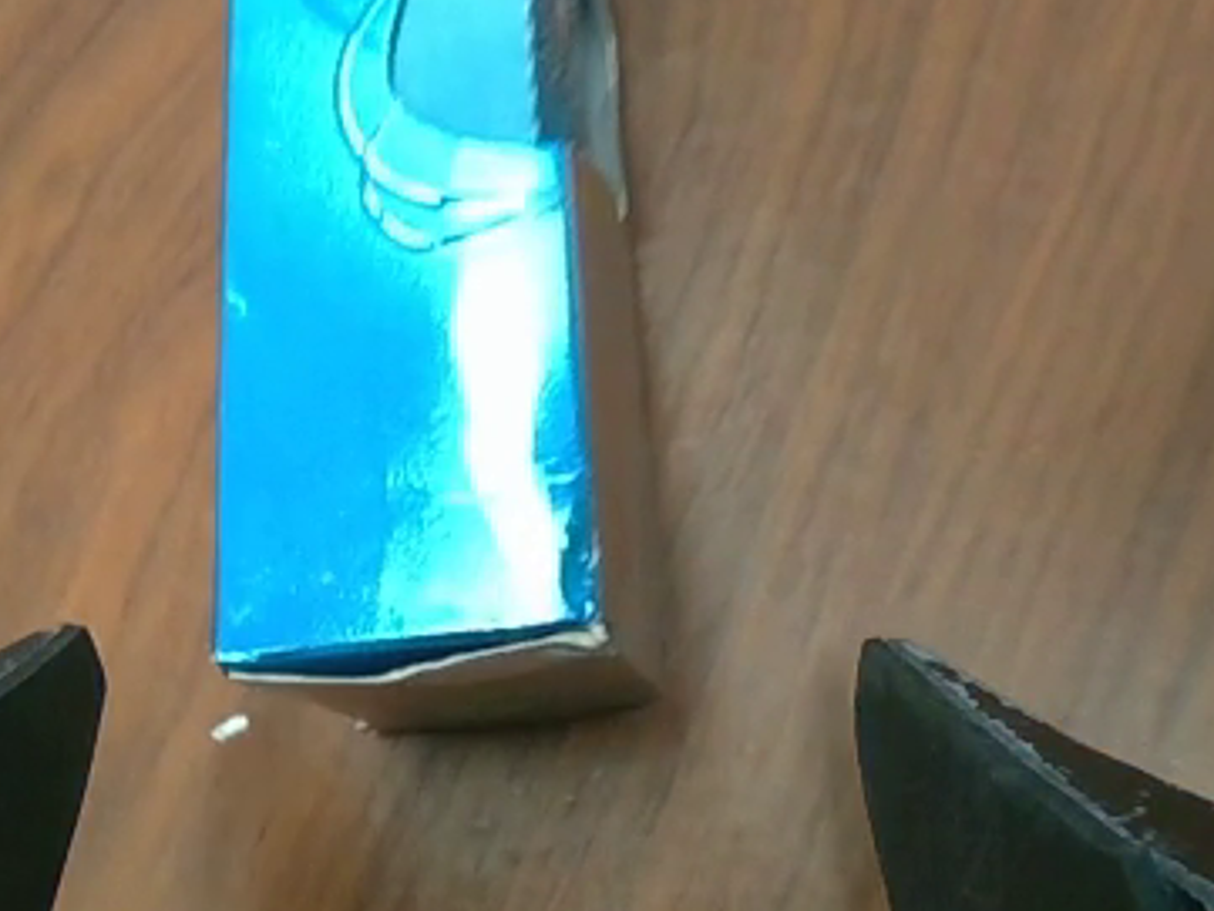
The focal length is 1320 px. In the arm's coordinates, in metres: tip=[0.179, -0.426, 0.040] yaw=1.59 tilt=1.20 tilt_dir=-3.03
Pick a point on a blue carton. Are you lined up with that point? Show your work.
Blue carton: at (432, 381)
Going straight down, the gripper lands at: (473, 677)
Gap right in the picture ≈ 0.000 m
Gap up in the picture ≈ 0.026 m
Picture right, in the arm's axes = (cos(yaw), sin(yaw)) = (cos(1.59), sin(1.59)) = (-0.019, 1.000)
Picture up, in the arm's axes = (-sin(yaw), cos(yaw)) = (-1.000, -0.019)
Move = gap right × picture right + gap up × picture up = 0.000 × (-0.019, 1.000) + 0.026 × (-1.000, -0.019) = (-0.026, 0.000) m
Goal = tip + move = (0.179, -0.426) + (-0.026, 0.000) = (0.153, -0.426) m
Length of the move = √((-0.026)² + 0.000²) = 0.026 m
Lined up (within 0.02 m)? 0.026 ≥ 0.02, so no
